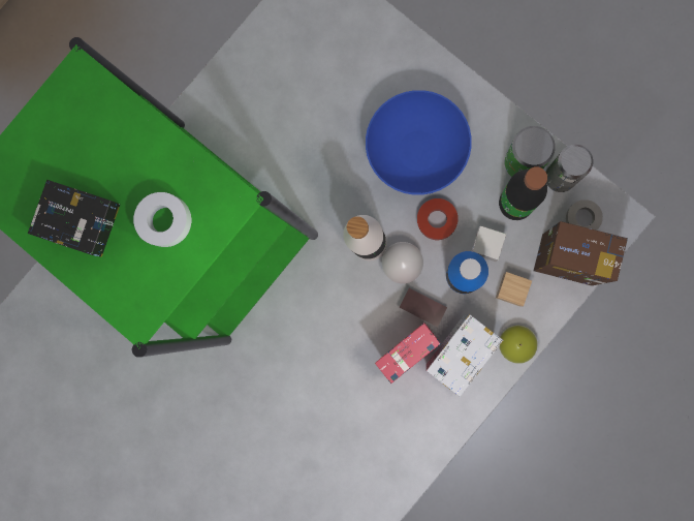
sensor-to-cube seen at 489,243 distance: 1.2 metres
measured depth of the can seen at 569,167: 1.1 metres
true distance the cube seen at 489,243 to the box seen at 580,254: 0.2 metres
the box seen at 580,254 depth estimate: 1.1 metres
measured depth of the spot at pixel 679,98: 1.9 metres
